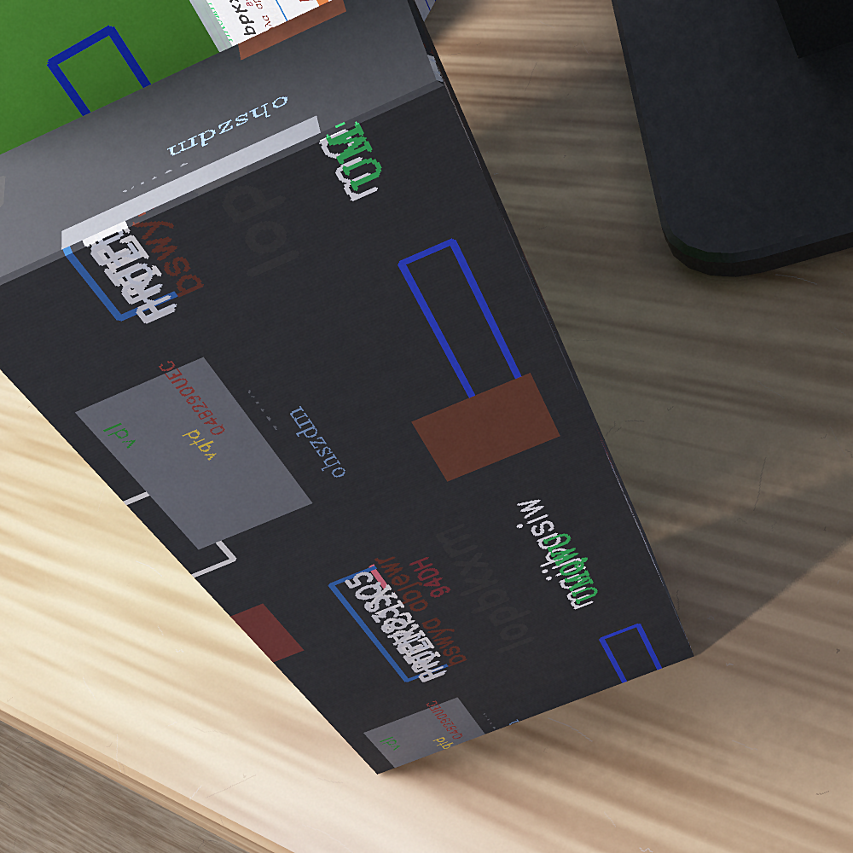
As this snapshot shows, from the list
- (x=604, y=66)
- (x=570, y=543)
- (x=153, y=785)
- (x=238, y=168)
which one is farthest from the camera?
(x=604, y=66)

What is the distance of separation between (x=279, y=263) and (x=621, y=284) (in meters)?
0.21

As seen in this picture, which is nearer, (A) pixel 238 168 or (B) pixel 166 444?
(A) pixel 238 168

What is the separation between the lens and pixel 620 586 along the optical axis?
287 millimetres

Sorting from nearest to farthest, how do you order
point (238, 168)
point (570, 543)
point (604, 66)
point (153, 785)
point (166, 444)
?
1. point (238, 168)
2. point (166, 444)
3. point (570, 543)
4. point (153, 785)
5. point (604, 66)

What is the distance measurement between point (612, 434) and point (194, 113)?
0.19 meters

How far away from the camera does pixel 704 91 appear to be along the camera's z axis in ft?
1.41

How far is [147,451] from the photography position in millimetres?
231

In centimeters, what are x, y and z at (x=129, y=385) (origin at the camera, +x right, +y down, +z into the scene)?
(-5.0, -0.7, 21.9)

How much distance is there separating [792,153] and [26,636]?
27.9 cm

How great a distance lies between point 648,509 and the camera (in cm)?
34.6

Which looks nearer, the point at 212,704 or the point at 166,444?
the point at 166,444

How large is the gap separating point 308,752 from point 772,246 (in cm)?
19.4

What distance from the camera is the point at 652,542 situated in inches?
13.37

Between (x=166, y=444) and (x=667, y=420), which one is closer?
(x=166, y=444)

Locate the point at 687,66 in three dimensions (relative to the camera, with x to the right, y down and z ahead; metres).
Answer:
(0.089, -0.123, 0.440)

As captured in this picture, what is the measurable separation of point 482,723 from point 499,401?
11.1 centimetres

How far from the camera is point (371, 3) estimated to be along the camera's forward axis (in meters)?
0.21

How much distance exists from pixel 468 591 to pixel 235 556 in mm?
53

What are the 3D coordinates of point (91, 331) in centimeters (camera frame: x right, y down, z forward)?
(-5.4, -1.5, 20.9)

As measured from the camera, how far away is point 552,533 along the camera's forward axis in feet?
0.88

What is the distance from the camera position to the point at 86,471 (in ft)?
1.44

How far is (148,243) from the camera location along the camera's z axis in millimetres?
199
